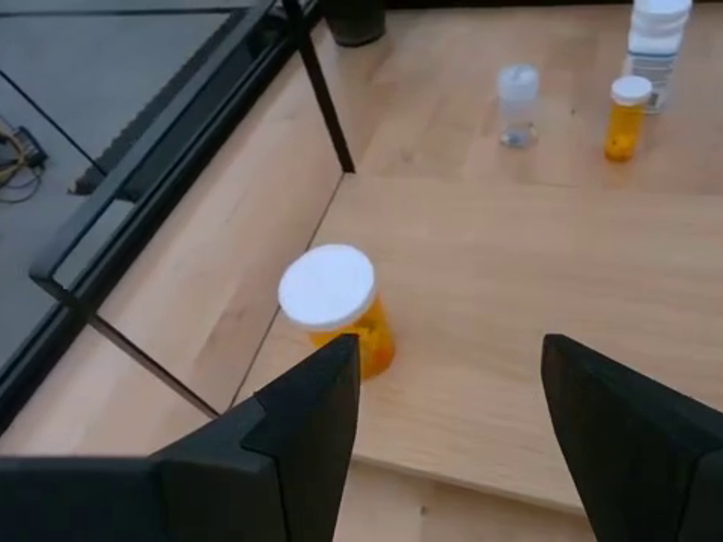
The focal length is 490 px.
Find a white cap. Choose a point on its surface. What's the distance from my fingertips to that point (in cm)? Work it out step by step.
Where the fingertips would meet: pixel (449, 360), depth ≈ 11.0 cm
White cap: pixel (326, 292), depth ≈ 22.0 cm
Forward = object depth - fingertip depth = 22.0 - 11.0 = 11.0 cm
Right of the fingertips ≈ -4.5 cm
Down from the fingertips ≈ -1.1 cm
Total distance = √(forward² + right² + down²) = √(11.0² + (-4.5)² + (-1.1)²) = 11.9 cm
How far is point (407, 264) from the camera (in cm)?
30.7
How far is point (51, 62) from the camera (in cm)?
283.6
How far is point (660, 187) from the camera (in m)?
0.36
